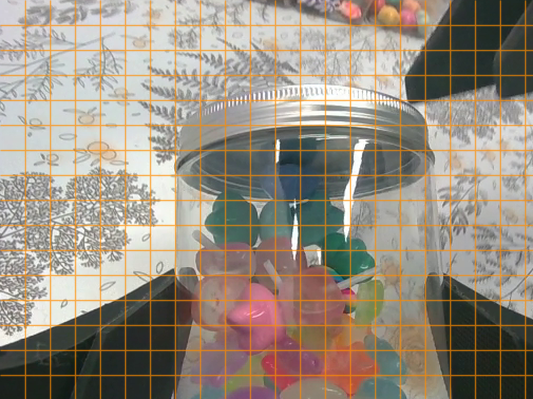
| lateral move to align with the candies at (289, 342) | left by 4 mm |
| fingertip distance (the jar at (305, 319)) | 50 mm |
